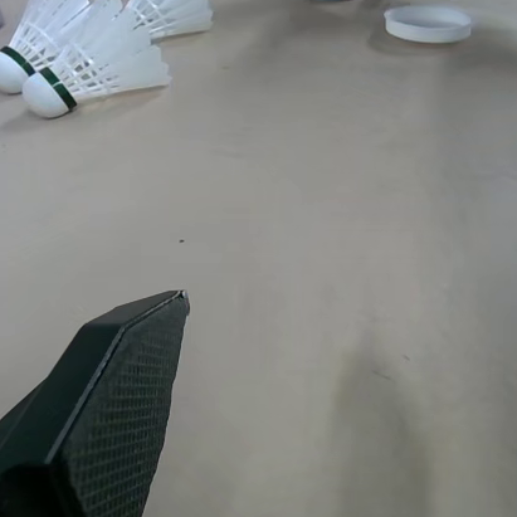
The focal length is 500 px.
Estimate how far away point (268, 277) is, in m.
0.194
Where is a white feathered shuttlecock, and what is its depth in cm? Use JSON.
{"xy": [110, 58], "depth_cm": 28.9}
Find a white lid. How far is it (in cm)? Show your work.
Location: (411, 23)
Endpoints: (386, 24), (471, 24)
Size in the image = 471 − 386 = 85 px
Actual size ≈ 6.6 cm
Distance from the camera = focal length × actual size ÷ size in the image = 500 × 6.6 ÷ 85 = 38.8 cm
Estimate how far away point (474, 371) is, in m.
0.157
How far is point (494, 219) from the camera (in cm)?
21.8
